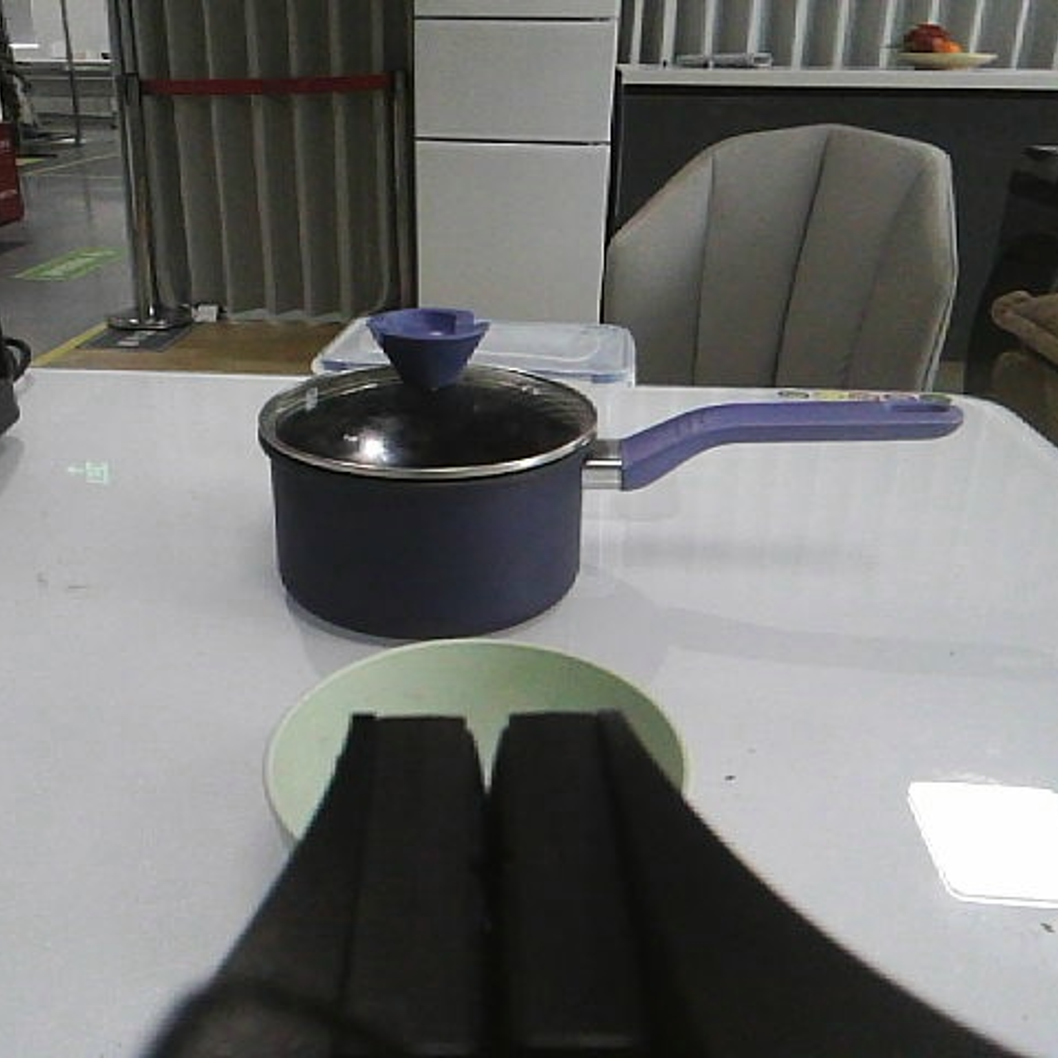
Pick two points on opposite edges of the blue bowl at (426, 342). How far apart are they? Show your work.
Actual size ≈ 4.2 cm
Edge pixels: (428, 309), (428, 389)
Size in pixels = 389 − 309 = 80 px
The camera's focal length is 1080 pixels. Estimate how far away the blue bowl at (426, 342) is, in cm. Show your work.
Depth = focal length × actual size ÷ size in pixels = 1080 × 4.2 ÷ 80 = 56.7 cm
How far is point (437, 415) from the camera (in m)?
0.546
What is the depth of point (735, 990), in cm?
7.3
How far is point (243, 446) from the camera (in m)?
0.779
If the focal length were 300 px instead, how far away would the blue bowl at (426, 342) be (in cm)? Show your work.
Depth = focal length × actual size ÷ size in pixels = 300 × 4.2 ÷ 80 = 15.8 cm
